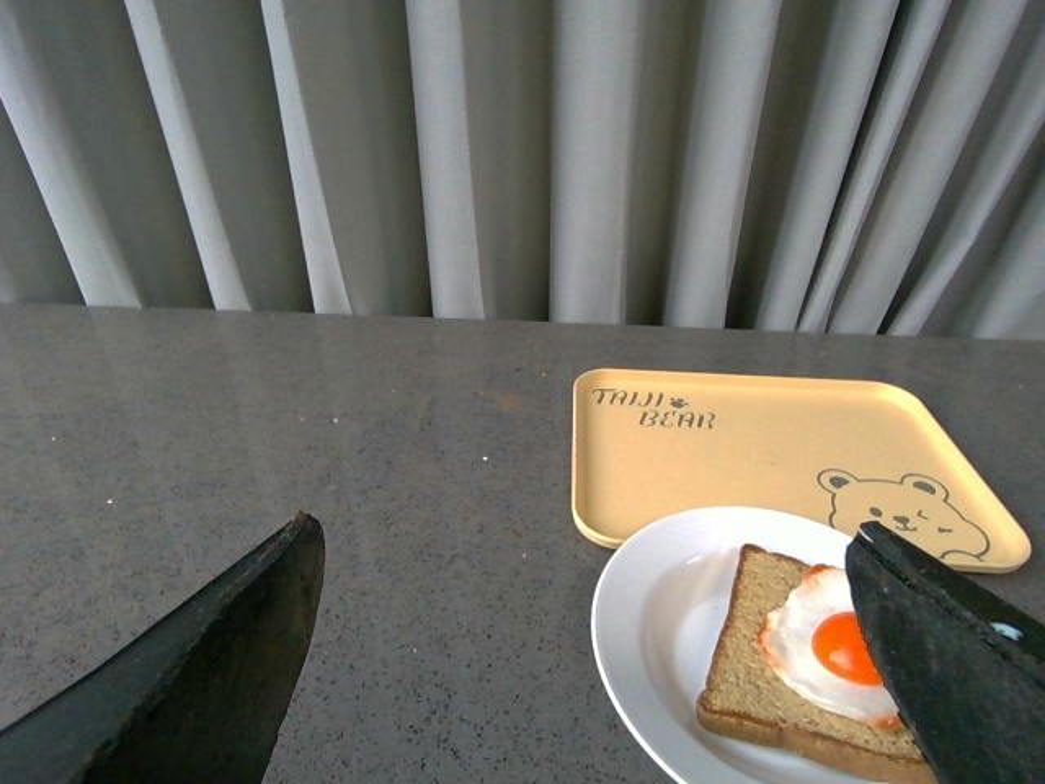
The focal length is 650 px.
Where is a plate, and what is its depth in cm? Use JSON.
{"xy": [662, 592], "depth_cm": 38.1}
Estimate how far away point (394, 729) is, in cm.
32.3
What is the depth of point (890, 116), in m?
0.56
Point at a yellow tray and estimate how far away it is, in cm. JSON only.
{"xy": [836, 453], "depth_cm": 51.8}
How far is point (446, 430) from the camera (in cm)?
54.9
